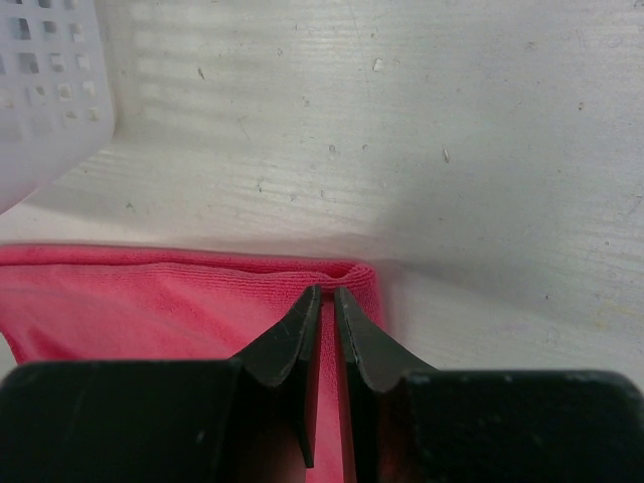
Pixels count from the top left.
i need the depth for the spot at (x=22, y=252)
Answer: 25.9 centimeters
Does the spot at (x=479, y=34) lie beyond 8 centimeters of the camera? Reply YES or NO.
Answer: YES
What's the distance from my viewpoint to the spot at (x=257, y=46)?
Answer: 15.2 centimeters
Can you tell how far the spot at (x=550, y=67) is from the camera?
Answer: 12.0 centimeters
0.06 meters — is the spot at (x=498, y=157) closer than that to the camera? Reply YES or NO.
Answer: NO
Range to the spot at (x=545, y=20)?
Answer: 11.5 centimeters
